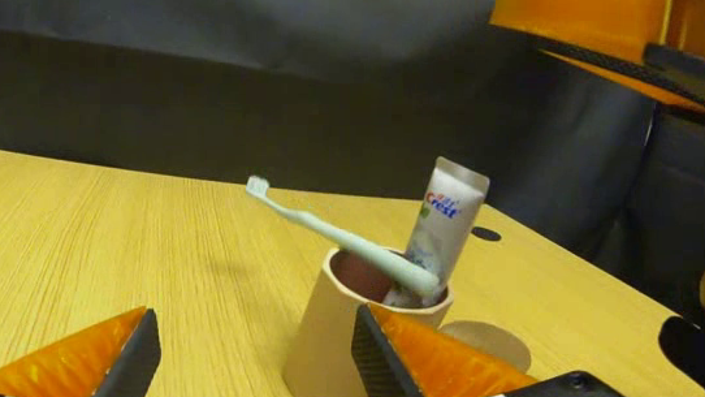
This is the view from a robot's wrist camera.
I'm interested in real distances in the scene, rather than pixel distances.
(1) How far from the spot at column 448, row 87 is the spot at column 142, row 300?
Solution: about 529 millimeters
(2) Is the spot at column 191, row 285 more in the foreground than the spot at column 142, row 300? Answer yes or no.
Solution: no
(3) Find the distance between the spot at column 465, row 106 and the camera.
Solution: about 640 millimeters
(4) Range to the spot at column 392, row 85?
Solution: about 571 millimeters
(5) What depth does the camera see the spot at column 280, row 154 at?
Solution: about 569 millimeters
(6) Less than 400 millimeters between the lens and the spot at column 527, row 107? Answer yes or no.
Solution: no
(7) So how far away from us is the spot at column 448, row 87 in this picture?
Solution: about 606 millimeters
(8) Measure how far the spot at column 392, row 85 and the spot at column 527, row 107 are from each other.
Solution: about 285 millimeters
